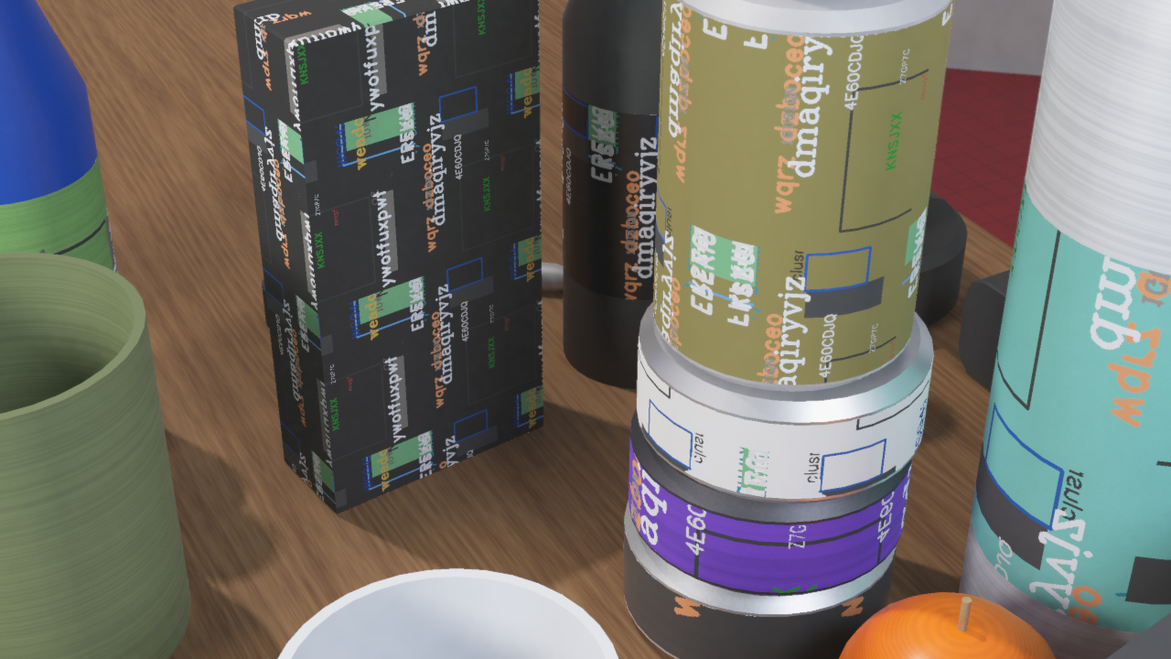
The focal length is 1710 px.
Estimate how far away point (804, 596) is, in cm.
50.1
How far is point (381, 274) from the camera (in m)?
0.550
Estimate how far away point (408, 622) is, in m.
0.432
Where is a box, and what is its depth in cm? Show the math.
Pixel: (396, 231)
Edge pixels: (261, 257), (541, 254)
Apparent size = √((541 - 261)² + (257 - 254)²) = 280 px
Physical size ≈ 9.5 cm
Distance from the camera = focal length × physical size / apparent size = 1710 × 9.5 / 280 = 58.0 cm
